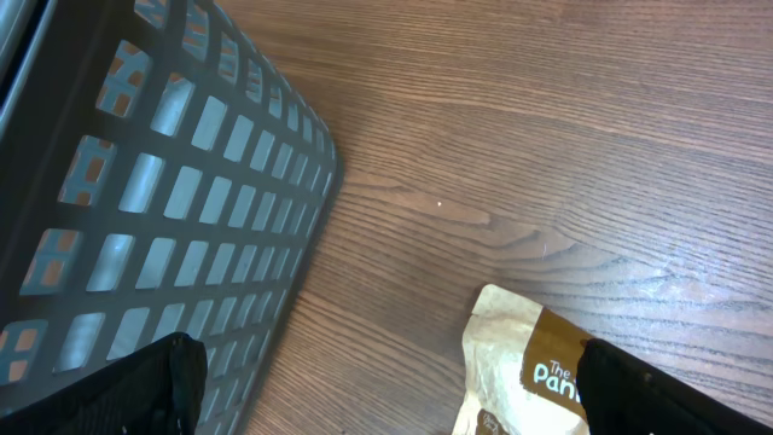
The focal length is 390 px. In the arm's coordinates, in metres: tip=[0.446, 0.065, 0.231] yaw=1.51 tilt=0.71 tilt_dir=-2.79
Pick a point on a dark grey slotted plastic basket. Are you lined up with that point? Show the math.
Dark grey slotted plastic basket: pixel (170, 164)
Going straight down, the gripper lands at: (475, 313)
Error right in the image ≈ -0.113 m
Error up in the image ≈ 0.070 m
Image right, in the arm's axes = (cos(yaw), sin(yaw)) = (cos(1.51), sin(1.51)) = (0.061, 0.998)
Image up, in the arm's axes = (-sin(yaw), cos(yaw)) = (-0.998, 0.061)
Move = error right * image right + error up * image up = -0.113 * (0.061, 0.998) + 0.070 * (-0.998, 0.061) = (-0.077, -0.109) m
New position = tip + move = (0.446, 0.065) + (-0.077, -0.109) = (0.369, -0.044) m
Length of the move = sqrt((-0.077)^2 + (-0.109)^2) = 0.133 m
Lined up (within 0.02 m)? 0.133 >= 0.02, so no
